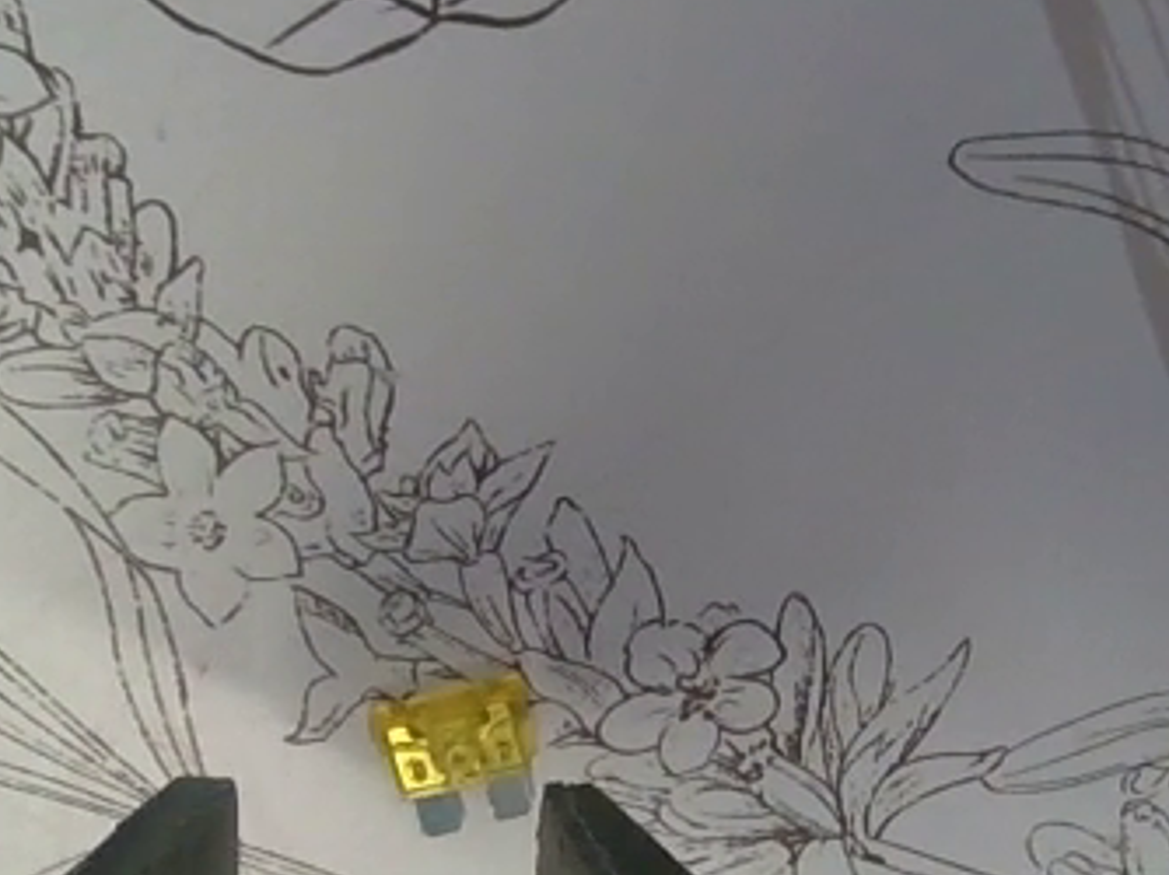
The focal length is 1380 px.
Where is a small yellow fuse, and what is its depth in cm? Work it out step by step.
Location: (453, 740)
Edge pixels: (392, 771), (532, 739)
Size in pixels = sqrt((532 - 392)^2 + (771 - 739)^2) = 144 px
True size ≈ 1.7 cm
Depth = focal length * true size / size in pixels = 1380 * 1.7 / 144 = 16.3 cm
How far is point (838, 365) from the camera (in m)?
0.152
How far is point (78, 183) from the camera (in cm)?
14.2
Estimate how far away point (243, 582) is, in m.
0.160
